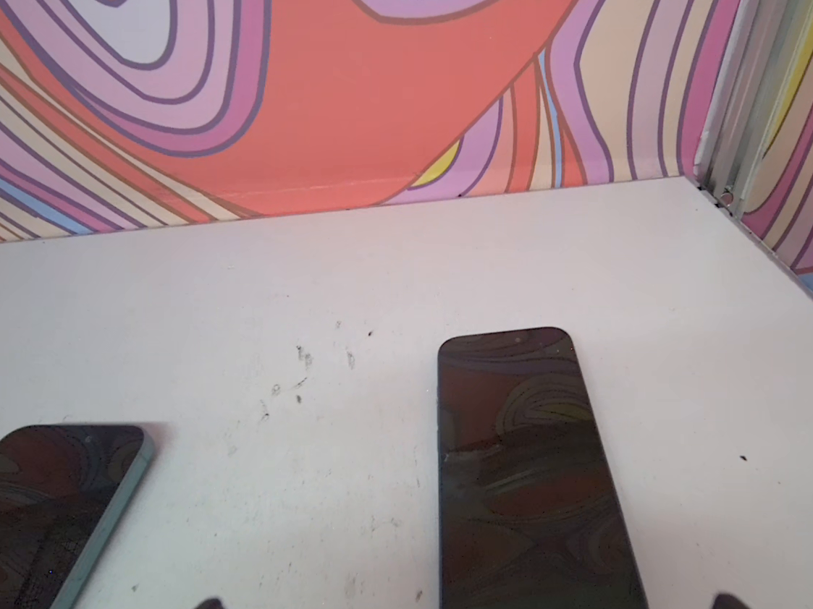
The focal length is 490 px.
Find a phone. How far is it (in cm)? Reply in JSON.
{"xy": [541, 577], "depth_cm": 17.4}
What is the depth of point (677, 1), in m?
0.362
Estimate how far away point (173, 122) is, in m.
0.372
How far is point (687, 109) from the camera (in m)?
0.414
